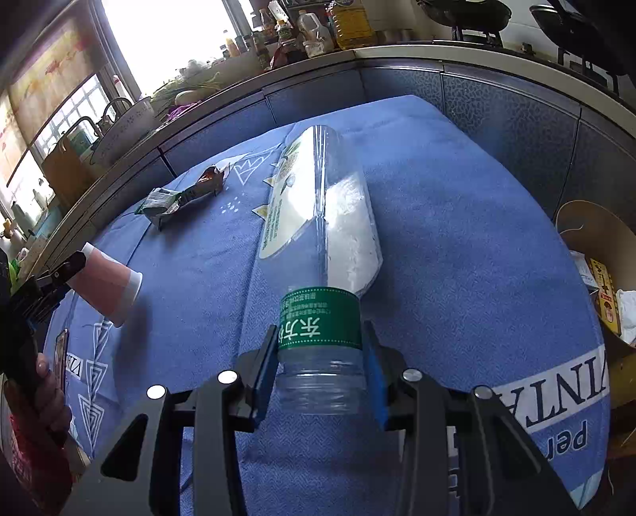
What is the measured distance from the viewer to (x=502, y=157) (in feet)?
1.382

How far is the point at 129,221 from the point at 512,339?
667 millimetres

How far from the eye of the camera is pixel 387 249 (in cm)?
17.0

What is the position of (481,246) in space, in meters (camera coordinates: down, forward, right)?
(-0.017, 0.142, 0.112)

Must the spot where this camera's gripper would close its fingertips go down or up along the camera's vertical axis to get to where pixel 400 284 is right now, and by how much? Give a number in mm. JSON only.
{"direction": "up", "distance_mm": 27}

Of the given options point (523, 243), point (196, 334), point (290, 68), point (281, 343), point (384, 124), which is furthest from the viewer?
point (290, 68)

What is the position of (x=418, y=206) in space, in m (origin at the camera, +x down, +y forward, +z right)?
(-0.050, 0.177, 0.078)

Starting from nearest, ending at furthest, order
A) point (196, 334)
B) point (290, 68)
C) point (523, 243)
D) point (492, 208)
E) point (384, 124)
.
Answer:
point (523, 243) < point (492, 208) < point (196, 334) < point (384, 124) < point (290, 68)

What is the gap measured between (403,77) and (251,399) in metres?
0.835

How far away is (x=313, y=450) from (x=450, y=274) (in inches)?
5.43

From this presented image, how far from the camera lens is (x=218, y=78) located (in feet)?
2.693

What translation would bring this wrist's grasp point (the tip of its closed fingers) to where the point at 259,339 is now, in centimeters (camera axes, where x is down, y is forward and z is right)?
(1.2, 3.4, -4.3)

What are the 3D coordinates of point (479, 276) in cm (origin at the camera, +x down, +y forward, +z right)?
(0.4, 13.4, 10.3)

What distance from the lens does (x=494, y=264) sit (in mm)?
132

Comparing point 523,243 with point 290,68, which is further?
point 290,68

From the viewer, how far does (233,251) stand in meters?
0.227

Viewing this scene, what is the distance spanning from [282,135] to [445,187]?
296 mm

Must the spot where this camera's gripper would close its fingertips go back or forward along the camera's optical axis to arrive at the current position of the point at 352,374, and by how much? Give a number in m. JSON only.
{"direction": "back", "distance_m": 0.033}

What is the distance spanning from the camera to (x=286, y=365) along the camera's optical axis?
9.9 centimetres

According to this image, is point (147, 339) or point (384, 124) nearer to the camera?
point (147, 339)

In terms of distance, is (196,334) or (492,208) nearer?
(492,208)

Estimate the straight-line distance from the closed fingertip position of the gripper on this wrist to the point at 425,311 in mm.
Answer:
65

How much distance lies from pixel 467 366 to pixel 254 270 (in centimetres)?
17.5

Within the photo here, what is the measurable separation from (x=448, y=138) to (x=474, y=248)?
0.161 m

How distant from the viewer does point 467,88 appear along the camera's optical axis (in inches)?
15.04

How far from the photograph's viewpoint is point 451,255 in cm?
14.8

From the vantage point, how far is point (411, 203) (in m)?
0.180
